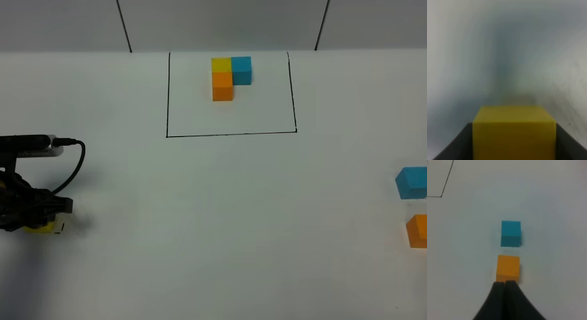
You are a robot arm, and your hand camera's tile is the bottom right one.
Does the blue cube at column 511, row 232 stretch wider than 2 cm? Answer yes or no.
yes
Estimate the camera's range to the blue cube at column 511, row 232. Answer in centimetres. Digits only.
39.8
